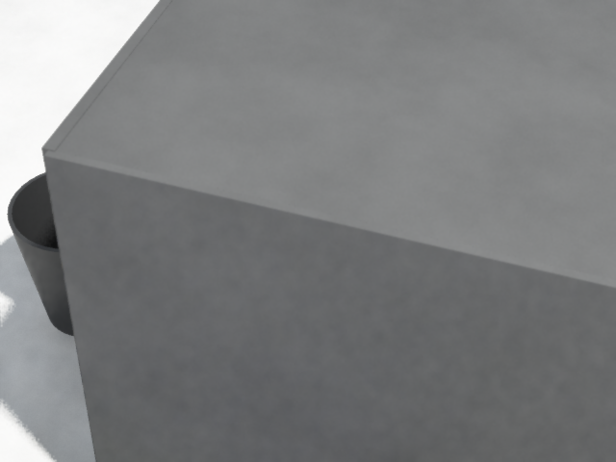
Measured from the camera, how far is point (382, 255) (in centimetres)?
33.0

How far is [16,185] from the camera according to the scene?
2.452ft

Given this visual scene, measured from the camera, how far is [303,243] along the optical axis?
0.337 metres

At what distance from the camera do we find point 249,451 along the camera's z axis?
1.459 feet

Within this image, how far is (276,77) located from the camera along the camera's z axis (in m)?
0.392

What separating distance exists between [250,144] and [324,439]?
6.01 inches

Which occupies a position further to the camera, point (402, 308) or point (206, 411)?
point (206, 411)

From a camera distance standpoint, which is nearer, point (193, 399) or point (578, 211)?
point (578, 211)

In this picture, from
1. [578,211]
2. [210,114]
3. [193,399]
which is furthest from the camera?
[193,399]

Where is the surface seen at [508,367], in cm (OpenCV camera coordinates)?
(8.1, 5.5, 35.3)

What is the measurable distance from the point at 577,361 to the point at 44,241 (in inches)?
16.36

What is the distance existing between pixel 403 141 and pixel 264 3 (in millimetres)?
123

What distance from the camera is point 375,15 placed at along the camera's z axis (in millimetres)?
437

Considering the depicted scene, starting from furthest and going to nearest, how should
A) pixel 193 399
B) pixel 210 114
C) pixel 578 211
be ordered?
pixel 193 399 > pixel 210 114 > pixel 578 211

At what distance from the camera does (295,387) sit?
1.309 ft

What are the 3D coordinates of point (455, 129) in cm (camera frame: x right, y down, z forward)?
(6.3, -4.3, 37.3)

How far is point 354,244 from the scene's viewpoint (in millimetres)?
330

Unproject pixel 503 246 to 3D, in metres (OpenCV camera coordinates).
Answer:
(0.072, 0.006, 0.322)

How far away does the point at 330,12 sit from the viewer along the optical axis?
436mm

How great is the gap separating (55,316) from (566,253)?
409 mm

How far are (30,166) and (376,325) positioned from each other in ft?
1.636

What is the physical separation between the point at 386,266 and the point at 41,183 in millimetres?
353

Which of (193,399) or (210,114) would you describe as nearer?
(210,114)
